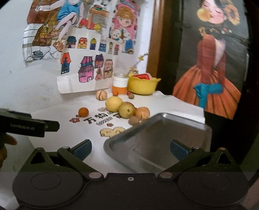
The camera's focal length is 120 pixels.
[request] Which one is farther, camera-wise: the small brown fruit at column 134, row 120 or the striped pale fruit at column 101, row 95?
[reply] striped pale fruit
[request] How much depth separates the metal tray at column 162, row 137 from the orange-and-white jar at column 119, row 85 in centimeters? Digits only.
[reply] 30
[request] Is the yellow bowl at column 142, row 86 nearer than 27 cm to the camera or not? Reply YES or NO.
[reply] NO.
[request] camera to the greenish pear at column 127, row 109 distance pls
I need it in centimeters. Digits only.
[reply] 37
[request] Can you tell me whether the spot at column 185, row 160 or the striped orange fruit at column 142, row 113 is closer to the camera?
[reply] spot at column 185, row 160
